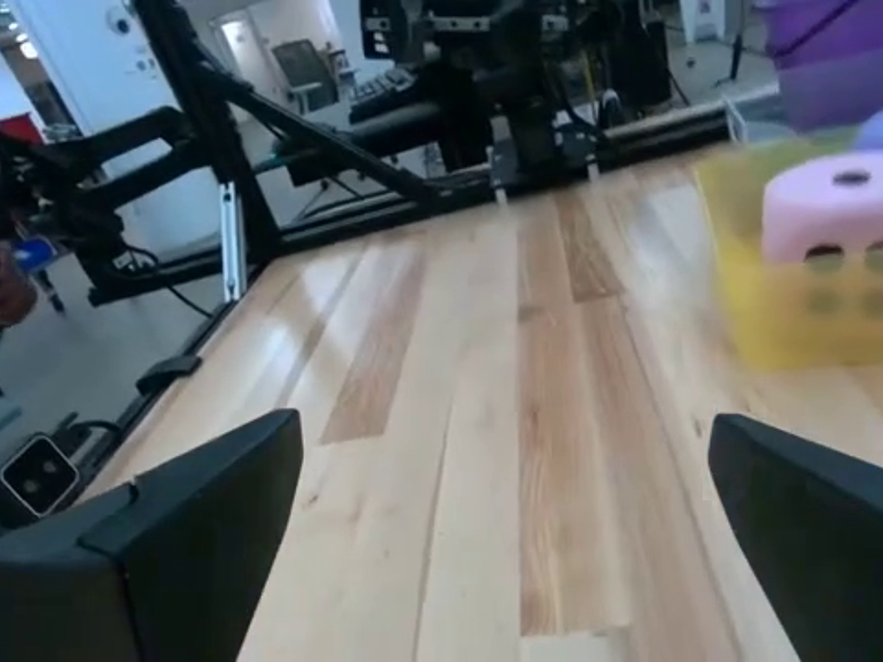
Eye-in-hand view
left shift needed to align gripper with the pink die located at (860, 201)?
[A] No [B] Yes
A
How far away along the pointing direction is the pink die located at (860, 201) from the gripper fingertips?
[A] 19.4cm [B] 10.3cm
A
